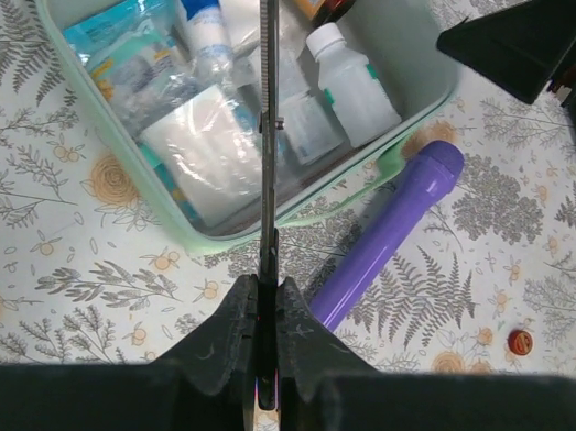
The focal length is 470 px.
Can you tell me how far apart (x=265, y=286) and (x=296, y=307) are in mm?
18

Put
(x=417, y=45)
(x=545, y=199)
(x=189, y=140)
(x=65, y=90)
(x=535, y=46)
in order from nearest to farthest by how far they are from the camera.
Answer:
(x=535, y=46) → (x=189, y=140) → (x=65, y=90) → (x=417, y=45) → (x=545, y=199)

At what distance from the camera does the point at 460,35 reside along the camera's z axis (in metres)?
0.321

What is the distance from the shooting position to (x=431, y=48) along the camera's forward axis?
1.286ft

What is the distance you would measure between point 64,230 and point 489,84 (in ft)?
1.469

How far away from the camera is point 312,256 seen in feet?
1.426

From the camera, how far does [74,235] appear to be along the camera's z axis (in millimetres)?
368

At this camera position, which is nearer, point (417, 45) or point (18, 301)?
point (18, 301)

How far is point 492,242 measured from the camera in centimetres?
50.5

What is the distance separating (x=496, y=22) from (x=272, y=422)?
0.356 metres

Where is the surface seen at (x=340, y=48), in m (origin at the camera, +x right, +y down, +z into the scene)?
(0.043, -0.138, 0.394)

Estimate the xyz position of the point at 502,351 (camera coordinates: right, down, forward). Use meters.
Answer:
(0.226, 0.143, 0.501)

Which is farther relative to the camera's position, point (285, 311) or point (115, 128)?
point (115, 128)

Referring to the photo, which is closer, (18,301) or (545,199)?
(18,301)

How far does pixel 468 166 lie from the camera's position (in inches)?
19.71

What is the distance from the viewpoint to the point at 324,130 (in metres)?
0.412

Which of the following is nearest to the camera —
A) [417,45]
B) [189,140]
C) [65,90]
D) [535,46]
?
[535,46]

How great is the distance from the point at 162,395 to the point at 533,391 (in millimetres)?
26

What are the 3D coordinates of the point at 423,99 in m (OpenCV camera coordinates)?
(0.116, -0.100, 0.412)

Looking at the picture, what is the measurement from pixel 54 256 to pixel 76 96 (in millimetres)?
129

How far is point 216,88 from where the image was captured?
1.139 ft

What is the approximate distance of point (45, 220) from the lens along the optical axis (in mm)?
361

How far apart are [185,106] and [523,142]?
0.382m
